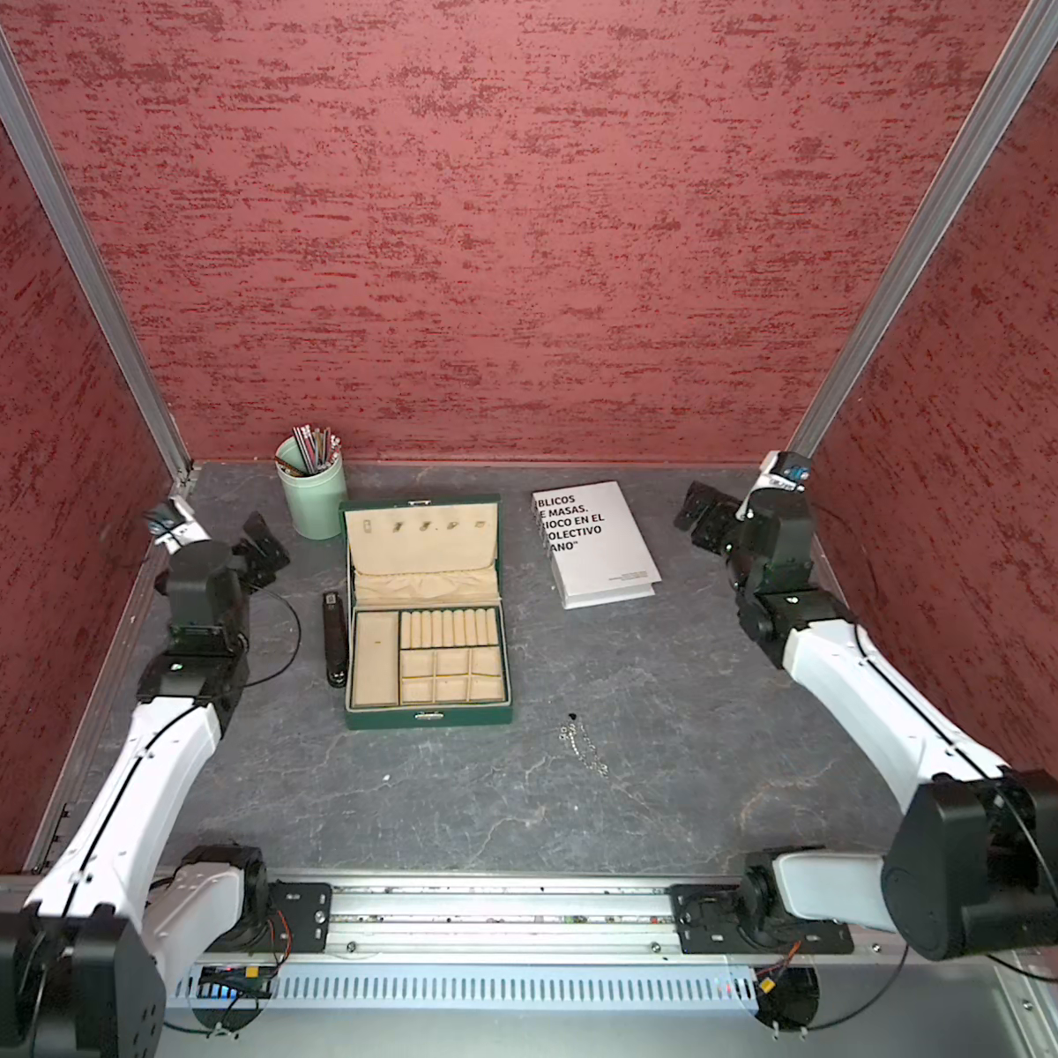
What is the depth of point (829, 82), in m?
0.77
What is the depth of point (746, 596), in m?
0.65
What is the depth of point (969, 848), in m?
0.41
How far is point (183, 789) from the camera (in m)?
0.52
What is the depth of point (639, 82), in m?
0.77
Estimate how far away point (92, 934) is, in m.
0.39
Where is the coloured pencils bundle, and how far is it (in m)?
(318, 448), 1.057 m
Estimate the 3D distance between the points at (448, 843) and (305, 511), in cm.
54.3
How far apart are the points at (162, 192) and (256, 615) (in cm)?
62.5
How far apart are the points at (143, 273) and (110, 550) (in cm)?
43.5
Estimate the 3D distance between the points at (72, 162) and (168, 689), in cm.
73.8
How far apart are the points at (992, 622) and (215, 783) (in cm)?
102.6
